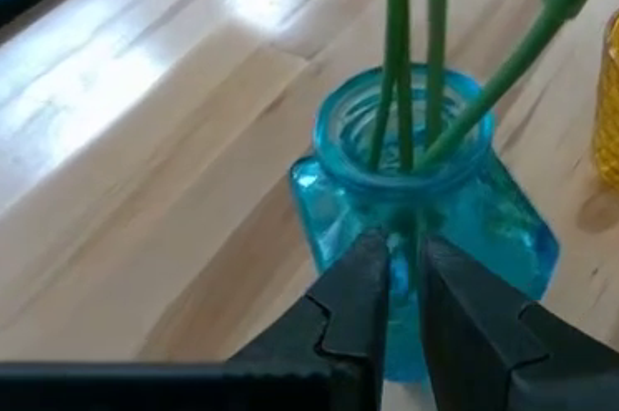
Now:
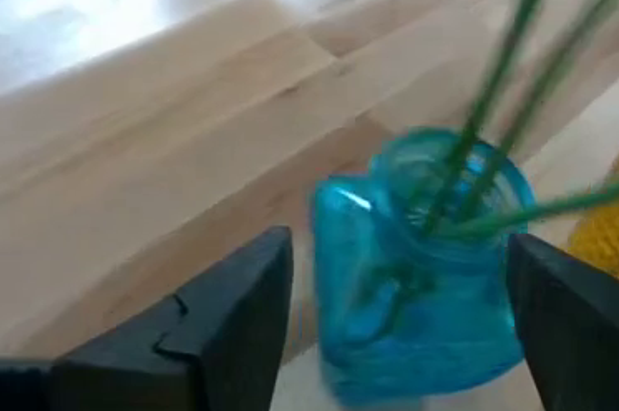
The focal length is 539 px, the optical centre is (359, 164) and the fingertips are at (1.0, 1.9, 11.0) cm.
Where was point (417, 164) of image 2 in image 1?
[365, 113]
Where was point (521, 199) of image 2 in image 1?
[471, 96]
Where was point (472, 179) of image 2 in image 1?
[419, 101]
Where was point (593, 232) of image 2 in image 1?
[609, 129]
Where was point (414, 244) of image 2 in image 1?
[398, 186]
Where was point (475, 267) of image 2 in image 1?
[461, 176]
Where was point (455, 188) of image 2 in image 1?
[413, 119]
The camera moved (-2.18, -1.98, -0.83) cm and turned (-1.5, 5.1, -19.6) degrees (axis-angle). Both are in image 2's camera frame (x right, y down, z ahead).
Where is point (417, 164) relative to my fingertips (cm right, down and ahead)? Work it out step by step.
Match in image 1: (365, 113)
Lens distortion: small
Without the rotation = (365, 113) rotated by (1.5, -5.1, 19.6) degrees = (337, 96)
Shift in x = 337 - 417 = -80 px
Pixels from centre = 337 - 359 = -22 px
Depth = (focal length * move right - pixels from centre * move ahead) / shift = (539 * (-2.18) - (-22) * (-0.83)) / (-80) = (-1175.02 - 18.26) / (-80) = -1193.28 / (-80) = 14.9 cm
Right of the camera = (x - centre x) * depth / focal length = (417 - 359) * 14.9 / 539 = 1.6 cm
Down from the camera = (y - centre y) * depth / focal length = (164 - 164) * 14.9 / 539 = 0.0 cm
From the fingertips = (right, down, depth) - fingertips = (1.6, 0.0, 14.9) - (1.0, 1.9, 11.0) = (0.6, -1.9, 3.9) cm
Would closing now pinch that exact spot? no
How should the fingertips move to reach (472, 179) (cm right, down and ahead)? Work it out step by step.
Match in image 1: (419, 101)
Lens distortion: small
Without the rotation = (419, 101) rotated by (1.5, -5.1, 19.6) degrees = (392, 103)
Shift in x = 392 - 472 = -80 px
Pixels from centre = 392 - 359 = 33 px
Depth = (focal length * move right - pixels from centre * move ahead) / shift = (539 * (-2.18) - 33 * (-0.83)) / (-80) = (-1175.02 - (-27.39)) / (-80) = -1147.63 / (-80) = 14.3 cm
Right of the camera = (x - centre x) * depth / focal length = (472 - 359) * 14.3 / 539 = 3.0 cm
Down from the camera = (y - centre y) * depth / focal length = (179 - 164) * 14.3 / 539 = 0.4 cm
From the fingertips = (right, down, depth) - fingertips = (3.0, 0.4, 14.3) - (1.0, 1.9, 11.0) = (2.0, -1.5, 3.3) cm
Would closing now pinch that exact spot? no
